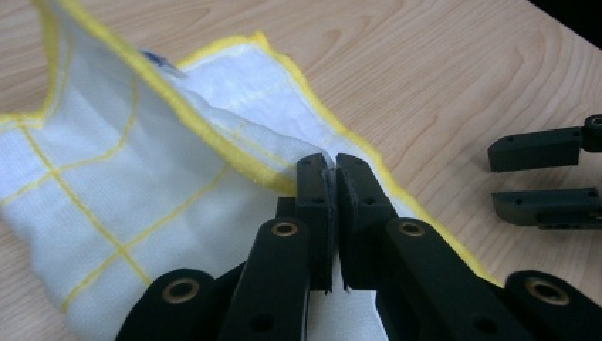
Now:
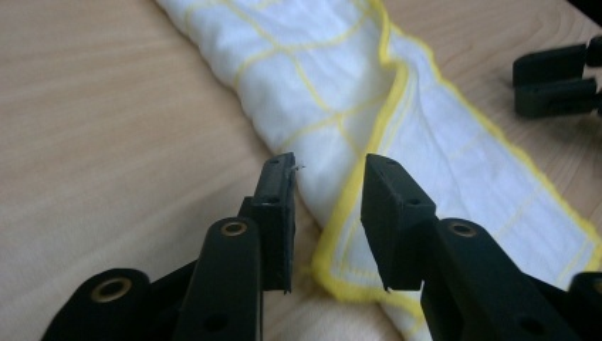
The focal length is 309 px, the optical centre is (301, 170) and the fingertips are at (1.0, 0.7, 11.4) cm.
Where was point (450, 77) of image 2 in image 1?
[407, 180]
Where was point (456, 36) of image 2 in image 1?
[417, 105]
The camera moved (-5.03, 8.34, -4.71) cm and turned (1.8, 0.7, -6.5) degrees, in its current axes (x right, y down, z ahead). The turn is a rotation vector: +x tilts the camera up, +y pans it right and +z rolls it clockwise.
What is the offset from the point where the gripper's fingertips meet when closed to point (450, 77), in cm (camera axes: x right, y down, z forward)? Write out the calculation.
Same point in image 1: (407, 180)
Lens distortion: small
Corrected for the turn = (407, 180) rotated by (-1.8, -0.7, 6.5) degrees = (401, 201)
Shift in y = 201 - 77 = 124 px
Pixels from centre = 201 - 170 = 31 px
Depth = (focal length * move down - pixels from centre * move ahead) / shift = (309 * 8.34 - 31 * (-4.71)) / 124 = (2577.06 - (-146.01)) / 124 = 2723.07 / 124 = 22.0 cm
Right of the camera = (x - centre x) * depth / focal length = (450 - 301) * 22.0 / 309 = 10.6 cm
Down from the camera = (y - centre y) * depth / focal length = (77 - 170) * 22.0 / 309 = -6.6 cm
From the fingertips = (right, down, depth) - fingertips = (10.6, -6.6, 22.0) - (1.0, 0.7, 11.4) = (9.6, -7.3, 10.6) cm
Would the fingertips close on that exact spot? no
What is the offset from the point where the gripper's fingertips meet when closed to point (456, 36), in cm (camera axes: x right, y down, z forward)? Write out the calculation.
Same point in image 1: (417, 105)
Lens distortion: small
Corrected for the turn = (417, 105) rotated by (-1.8, -0.7, 6.5) degrees = (418, 128)
Shift in y = 128 - 36 = 92 px
Pixels from centre = 128 - 170 = -42 px
Depth = (focal length * move down - pixels from centre * move ahead) / shift = (309 * 8.34 - (-42) * (-4.71)) / 92 = (2577.06 - 197.82) / 92 = 2379.24 / 92 = 25.9 cm
Right of the camera: about 13.1 cm
Down from the camera: about -11.4 cm
From the fingertips = (right, down, depth) - fingertips = (13.1, -11.4, 25.9) - (1.0, 0.7, 11.4) = (12.1, -12.1, 14.5) cm
Would the fingertips close on that exact spot? no
